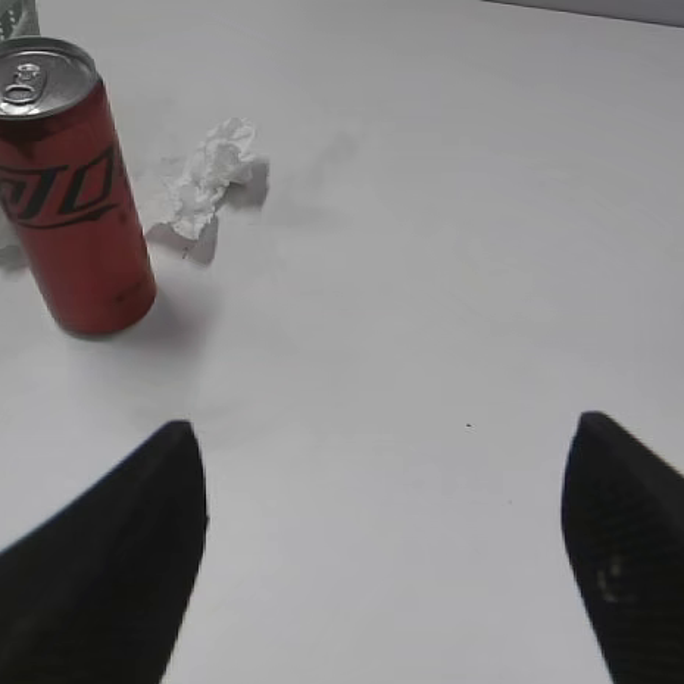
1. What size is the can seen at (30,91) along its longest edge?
~14.1 cm.
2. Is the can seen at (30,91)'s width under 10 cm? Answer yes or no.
Yes.
